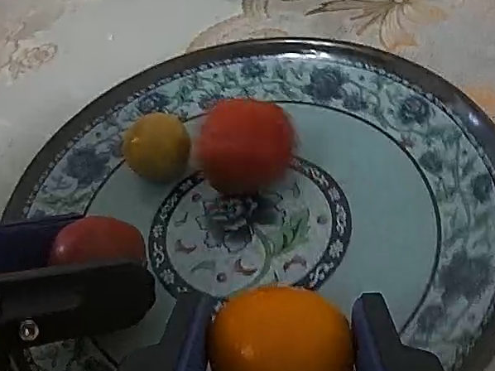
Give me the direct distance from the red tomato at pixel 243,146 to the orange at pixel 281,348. 7.3 centimeters
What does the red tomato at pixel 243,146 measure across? 3.2 centimeters
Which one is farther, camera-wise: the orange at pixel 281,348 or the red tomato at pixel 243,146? the red tomato
